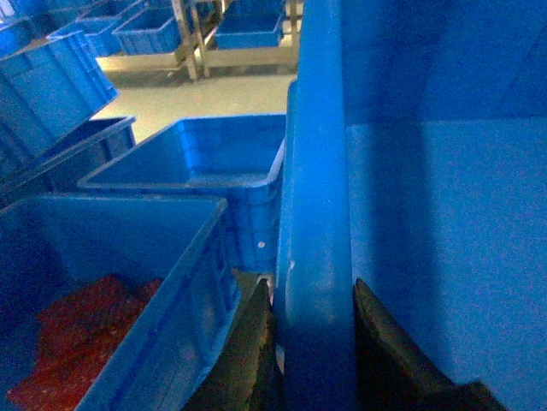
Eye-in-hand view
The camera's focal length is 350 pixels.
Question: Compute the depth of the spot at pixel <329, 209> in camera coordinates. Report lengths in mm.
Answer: 90 mm.

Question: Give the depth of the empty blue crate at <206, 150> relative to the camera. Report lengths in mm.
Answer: 900 mm.

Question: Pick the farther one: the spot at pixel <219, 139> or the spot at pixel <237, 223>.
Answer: The spot at pixel <219, 139>.

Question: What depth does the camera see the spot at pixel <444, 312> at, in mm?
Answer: 223 mm.

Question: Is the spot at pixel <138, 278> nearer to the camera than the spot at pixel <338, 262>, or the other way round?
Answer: The spot at pixel <338, 262>.

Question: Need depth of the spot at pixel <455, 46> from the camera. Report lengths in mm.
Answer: 222 mm.

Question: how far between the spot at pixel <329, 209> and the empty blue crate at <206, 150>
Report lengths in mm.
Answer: 853 mm.

